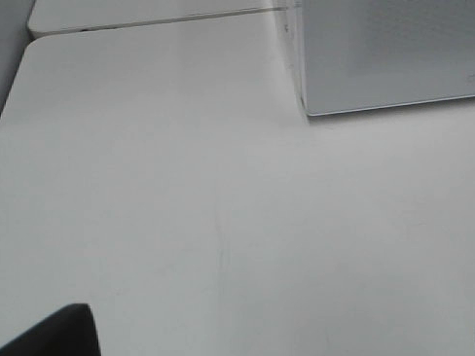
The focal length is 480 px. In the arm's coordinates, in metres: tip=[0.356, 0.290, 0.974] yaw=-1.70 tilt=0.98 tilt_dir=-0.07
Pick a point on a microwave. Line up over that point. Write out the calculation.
Microwave: pixel (362, 53)
Where the gripper would land: below the picture
Offset right in the picture ≈ 0.058 m
Offset up in the picture ≈ 0.341 m
Picture right, in the arm's axes = (cos(yaw), sin(yaw)) = (cos(-1.70), sin(-1.70)) = (-0.129, -0.992)
Picture up, in the arm's axes = (-sin(yaw), cos(yaw)) = (0.992, -0.129)
Move = offset right · picture right + offset up · picture up = 0.058 · (-0.129, -0.992) + 0.341 · (0.992, -0.129) = (0.331, -0.102) m
Goal = tip + move = (0.356, 0.290) + (0.331, -0.102) = (0.687, 0.188) m
Length of the move = √(0.331² + (-0.102)²) = 0.346 m
Already lined up (within 0.02 m)? 0.346 ≥ 0.02, so no
